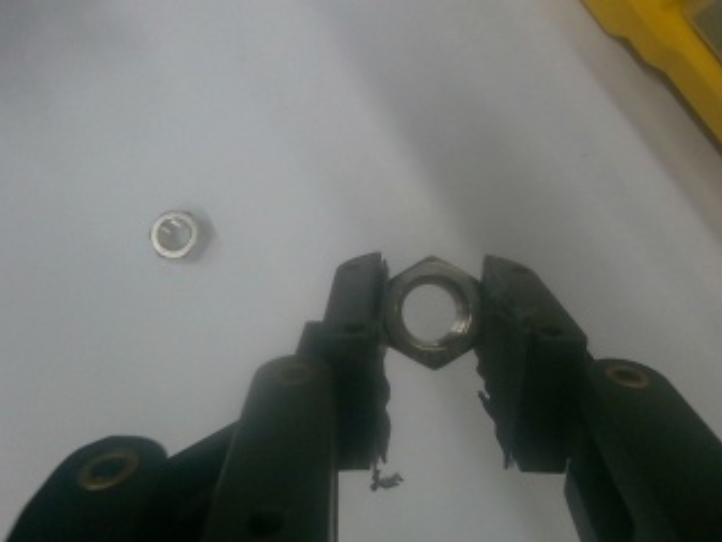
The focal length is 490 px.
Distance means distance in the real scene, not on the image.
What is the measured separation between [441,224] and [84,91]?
186 millimetres

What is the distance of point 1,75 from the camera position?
248mm

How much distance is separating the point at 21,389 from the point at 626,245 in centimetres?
27.9

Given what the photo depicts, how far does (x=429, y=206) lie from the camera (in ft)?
0.747

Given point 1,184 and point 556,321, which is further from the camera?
point 1,184

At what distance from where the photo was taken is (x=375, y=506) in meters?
0.206

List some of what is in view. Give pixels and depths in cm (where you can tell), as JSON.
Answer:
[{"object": "smaller nut", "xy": [177, 235], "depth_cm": 22.9}, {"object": "hex nut", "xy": [429, 310]}]

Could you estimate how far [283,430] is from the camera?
6.3cm

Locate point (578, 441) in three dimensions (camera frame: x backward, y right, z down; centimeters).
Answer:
(-7.3, 3.3, 2.6)

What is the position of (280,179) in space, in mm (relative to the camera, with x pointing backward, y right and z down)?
(-233, -37, -43)

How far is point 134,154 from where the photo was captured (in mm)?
238

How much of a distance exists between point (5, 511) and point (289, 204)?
0.177m

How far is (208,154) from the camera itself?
236 mm

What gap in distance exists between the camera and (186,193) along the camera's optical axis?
9.19 inches

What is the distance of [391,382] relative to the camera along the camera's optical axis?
0.215 meters

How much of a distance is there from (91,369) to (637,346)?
242 mm

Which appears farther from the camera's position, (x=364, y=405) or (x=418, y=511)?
(x=418, y=511)

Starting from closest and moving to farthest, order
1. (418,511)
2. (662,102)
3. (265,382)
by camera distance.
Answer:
(265,382) → (418,511) → (662,102)
